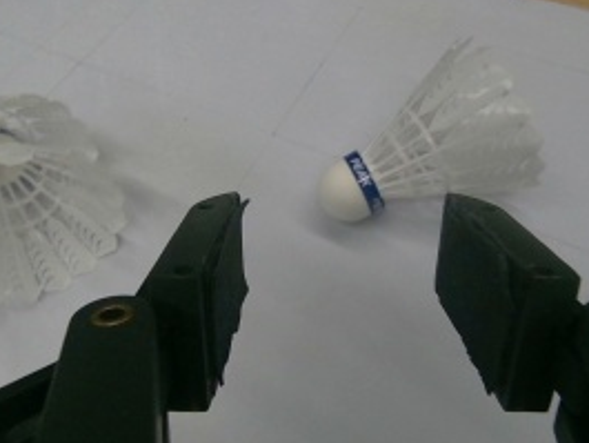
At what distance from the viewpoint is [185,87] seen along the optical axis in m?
0.25

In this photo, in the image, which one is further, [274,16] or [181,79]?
[274,16]

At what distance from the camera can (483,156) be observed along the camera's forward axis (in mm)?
171

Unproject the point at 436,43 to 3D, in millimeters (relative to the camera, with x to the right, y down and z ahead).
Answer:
(76, -95, 255)

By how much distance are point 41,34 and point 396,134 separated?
0.720 feet

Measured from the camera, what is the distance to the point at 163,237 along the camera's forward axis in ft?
0.67

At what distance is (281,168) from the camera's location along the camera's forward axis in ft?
0.72

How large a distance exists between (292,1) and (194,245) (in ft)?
0.78

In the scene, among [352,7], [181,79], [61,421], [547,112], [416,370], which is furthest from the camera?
[352,7]

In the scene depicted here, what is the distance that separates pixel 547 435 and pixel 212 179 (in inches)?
6.40

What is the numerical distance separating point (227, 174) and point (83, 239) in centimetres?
6.7

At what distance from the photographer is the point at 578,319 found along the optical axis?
70 millimetres

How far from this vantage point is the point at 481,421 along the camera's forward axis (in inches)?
6.35

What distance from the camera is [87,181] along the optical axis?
21.7cm

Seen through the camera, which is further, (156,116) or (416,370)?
(156,116)

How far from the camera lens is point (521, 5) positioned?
266 mm

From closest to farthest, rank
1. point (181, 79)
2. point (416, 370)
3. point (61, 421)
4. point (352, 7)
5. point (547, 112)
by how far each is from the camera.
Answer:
point (61, 421) < point (416, 370) < point (547, 112) < point (181, 79) < point (352, 7)

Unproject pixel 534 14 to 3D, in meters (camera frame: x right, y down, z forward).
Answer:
(0.132, -0.114, 0.262)

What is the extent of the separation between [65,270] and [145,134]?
0.243ft

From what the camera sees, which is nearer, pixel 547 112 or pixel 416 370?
pixel 416 370

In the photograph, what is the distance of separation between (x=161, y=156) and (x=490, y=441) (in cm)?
17.7

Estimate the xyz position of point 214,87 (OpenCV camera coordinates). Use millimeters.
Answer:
(-41, -68, 247)

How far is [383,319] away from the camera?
0.594 feet
